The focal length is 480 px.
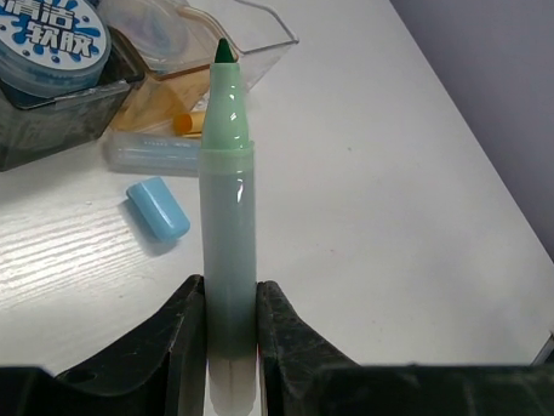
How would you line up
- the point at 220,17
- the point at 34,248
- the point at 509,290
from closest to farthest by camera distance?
1. the point at 34,248
2. the point at 220,17
3. the point at 509,290

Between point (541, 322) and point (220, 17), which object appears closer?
point (220, 17)

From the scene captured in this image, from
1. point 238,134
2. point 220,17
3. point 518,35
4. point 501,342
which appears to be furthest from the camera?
point 518,35

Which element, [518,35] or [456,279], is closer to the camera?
[456,279]

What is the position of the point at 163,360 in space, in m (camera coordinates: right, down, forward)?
(-0.020, 0.027, 0.080)

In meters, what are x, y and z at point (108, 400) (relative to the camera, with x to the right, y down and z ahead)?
(-0.015, 0.018, 0.041)

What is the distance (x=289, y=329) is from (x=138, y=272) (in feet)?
0.640

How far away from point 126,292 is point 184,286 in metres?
0.149

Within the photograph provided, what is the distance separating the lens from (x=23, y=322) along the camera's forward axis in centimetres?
22.3

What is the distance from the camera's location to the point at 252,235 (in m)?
0.122

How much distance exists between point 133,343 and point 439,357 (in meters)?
0.378

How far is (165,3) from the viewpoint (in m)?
0.330

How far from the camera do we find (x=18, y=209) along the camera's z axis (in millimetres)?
249

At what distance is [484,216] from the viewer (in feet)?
1.962

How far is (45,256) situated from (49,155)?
64 millimetres

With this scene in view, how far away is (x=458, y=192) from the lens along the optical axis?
1.927 feet

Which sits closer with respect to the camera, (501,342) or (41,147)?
(41,147)

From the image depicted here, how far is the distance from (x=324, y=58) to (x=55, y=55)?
1.185 ft

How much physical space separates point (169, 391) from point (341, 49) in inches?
22.01

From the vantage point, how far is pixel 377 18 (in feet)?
2.241

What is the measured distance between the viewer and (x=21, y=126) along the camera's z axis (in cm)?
22.3

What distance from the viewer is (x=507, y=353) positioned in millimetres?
484

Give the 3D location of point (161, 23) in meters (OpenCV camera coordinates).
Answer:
(-0.076, -0.121, 0.315)
